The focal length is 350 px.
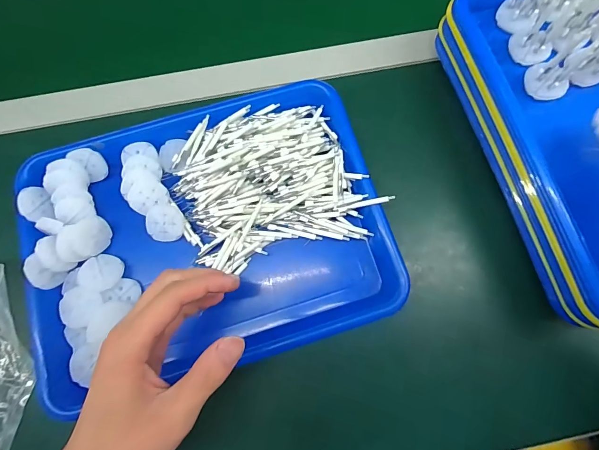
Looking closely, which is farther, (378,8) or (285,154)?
(378,8)

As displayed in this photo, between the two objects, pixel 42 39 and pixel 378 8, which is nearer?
pixel 42 39

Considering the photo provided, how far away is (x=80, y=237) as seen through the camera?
0.326 metres

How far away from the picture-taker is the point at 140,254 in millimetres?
341

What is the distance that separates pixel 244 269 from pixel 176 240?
0.072 metres

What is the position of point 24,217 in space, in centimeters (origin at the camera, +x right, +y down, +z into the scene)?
(-25.7, -0.8, 32.7)

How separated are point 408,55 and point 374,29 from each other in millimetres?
470

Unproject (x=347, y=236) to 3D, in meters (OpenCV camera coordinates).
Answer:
(0.045, 0.010, 0.341)

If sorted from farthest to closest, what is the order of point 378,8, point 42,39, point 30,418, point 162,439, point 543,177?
point 378,8 > point 42,39 > point 30,418 > point 543,177 > point 162,439

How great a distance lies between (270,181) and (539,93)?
261 mm

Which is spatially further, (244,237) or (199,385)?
(244,237)

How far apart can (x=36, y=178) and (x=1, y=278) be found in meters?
0.107

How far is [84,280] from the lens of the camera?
32.9 cm

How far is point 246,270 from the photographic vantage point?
345 mm

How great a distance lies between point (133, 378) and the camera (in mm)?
220

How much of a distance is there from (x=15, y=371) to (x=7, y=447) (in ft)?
0.205

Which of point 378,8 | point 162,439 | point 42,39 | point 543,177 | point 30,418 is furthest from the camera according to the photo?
point 378,8

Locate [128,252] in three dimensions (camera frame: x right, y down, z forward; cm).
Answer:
(-16.8, 2.6, 34.5)

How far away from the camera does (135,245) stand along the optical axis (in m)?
0.343

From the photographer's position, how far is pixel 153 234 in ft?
1.112

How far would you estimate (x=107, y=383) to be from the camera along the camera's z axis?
22.1cm

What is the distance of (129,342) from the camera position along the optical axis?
0.222 m

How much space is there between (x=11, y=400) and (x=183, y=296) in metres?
0.229
